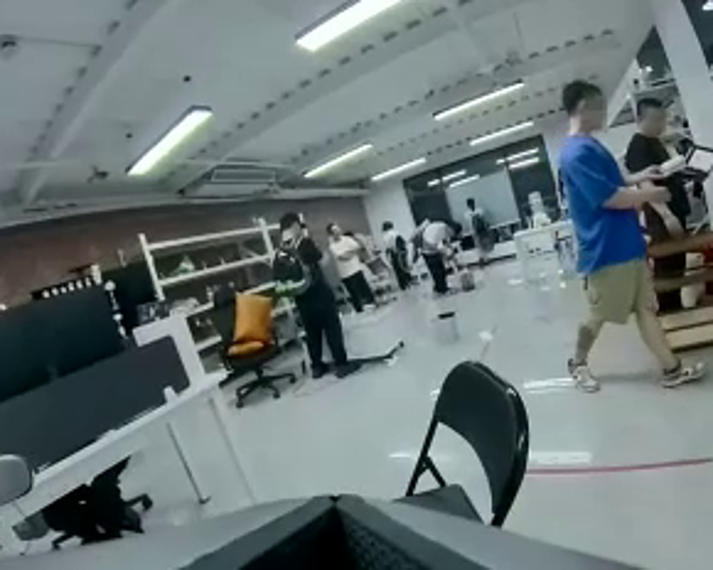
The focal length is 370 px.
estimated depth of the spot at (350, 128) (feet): 17.4
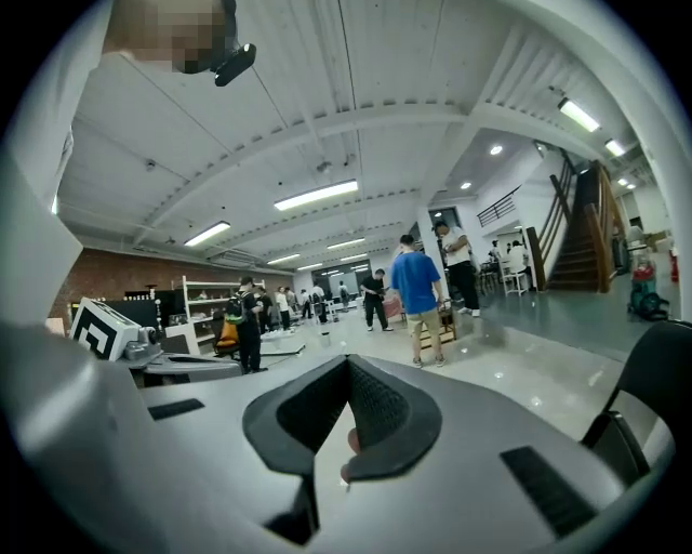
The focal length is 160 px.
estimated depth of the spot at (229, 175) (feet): 5.8
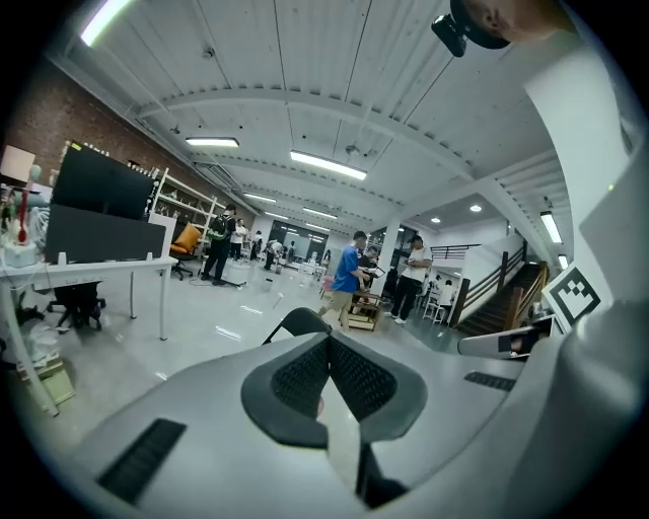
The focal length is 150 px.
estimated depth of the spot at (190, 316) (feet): 4.6
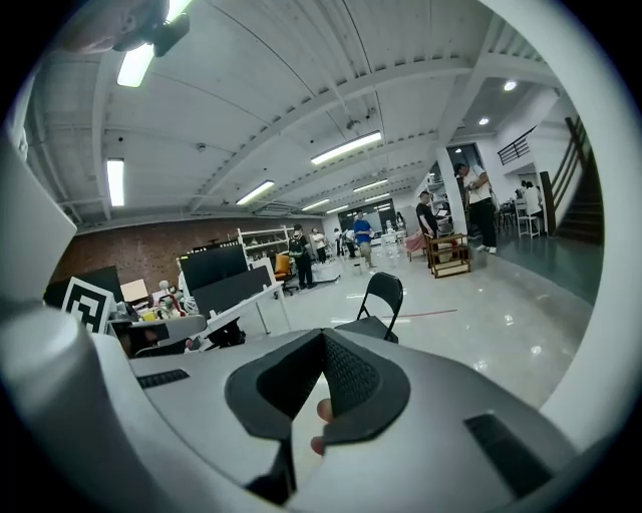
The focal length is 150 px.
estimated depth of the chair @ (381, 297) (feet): 3.5
